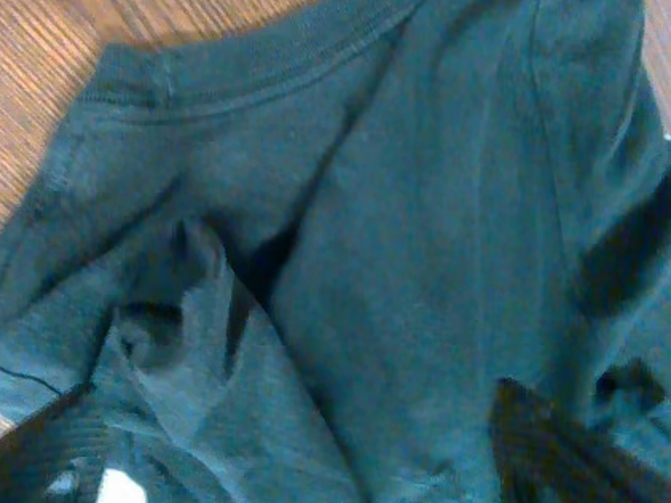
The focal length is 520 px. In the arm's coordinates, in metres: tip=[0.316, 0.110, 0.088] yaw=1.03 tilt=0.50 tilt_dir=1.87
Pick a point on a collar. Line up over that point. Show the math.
Collar: at (268, 74)
Going straight down, the gripper lands at: (210, 301)
Offset right in the picture ≈ 0.024 m
Offset up in the picture ≈ 0.081 m
Picture right, in the arm's axes = (cos(yaw), sin(yaw)) = (cos(1.03), sin(1.03)) = (0.515, 0.857)
Picture up, in the arm's axes = (-sin(yaw), cos(yaw)) = (-0.857, 0.515)
Move = offset right · picture right + offset up · picture up = 0.024 · (0.515, 0.857) + 0.081 · (-0.857, 0.515) = (-0.057, 0.062) m
Goal = tip + move = (0.316, 0.110) + (-0.057, 0.062) = (0.259, 0.172) m
Distance to move = √((-0.057)² + 0.062²) = 0.084 m
Lined up already (within 0.02 m)? 0.084 ≥ 0.02, so no
